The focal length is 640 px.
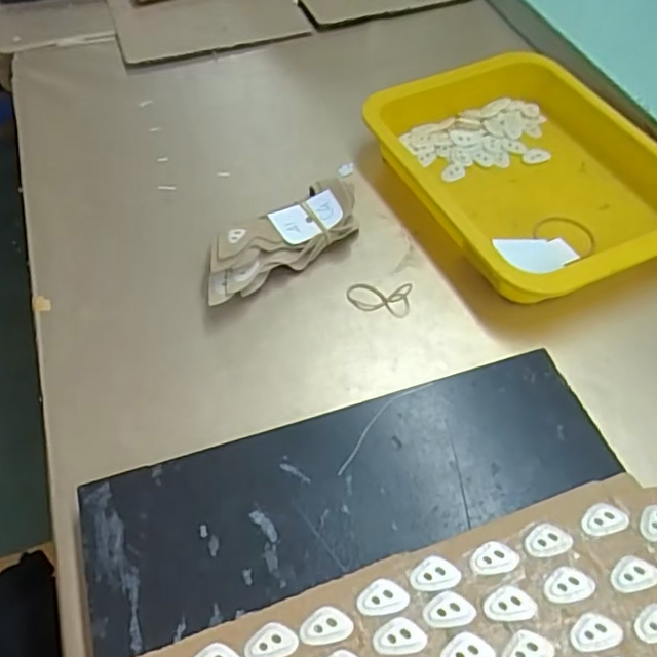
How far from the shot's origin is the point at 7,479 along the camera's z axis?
1.241m

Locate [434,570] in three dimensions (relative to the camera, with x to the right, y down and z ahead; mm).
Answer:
(55, 126, 333)

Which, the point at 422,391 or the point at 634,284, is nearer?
the point at 422,391

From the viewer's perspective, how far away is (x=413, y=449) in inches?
14.87

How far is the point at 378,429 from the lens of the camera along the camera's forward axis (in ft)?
1.265

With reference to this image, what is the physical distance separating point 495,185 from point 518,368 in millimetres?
204

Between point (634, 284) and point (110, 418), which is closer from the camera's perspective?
point (110, 418)

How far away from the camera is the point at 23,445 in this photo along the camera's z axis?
121.9cm

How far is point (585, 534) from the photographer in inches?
13.50

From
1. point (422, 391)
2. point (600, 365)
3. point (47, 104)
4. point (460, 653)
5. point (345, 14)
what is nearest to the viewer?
point (460, 653)

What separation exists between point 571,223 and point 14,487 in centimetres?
115.7

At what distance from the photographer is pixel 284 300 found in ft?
1.575

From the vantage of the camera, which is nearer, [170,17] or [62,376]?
[62,376]

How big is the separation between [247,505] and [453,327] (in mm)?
196

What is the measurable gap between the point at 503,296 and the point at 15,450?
108.0 cm

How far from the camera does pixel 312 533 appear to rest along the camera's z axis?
0.349m

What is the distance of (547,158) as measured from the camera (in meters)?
0.561

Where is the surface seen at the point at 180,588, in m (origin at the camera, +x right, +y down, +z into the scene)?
(-0.078, 0.137, 0.335)

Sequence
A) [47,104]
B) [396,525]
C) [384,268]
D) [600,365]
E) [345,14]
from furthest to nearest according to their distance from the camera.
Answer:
[345,14], [47,104], [384,268], [600,365], [396,525]

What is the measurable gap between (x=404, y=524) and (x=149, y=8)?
641mm

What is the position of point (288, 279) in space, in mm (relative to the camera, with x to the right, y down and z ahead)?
(-30, -37, 487)

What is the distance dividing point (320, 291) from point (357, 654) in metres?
0.256

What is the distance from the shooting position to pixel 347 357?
444 mm
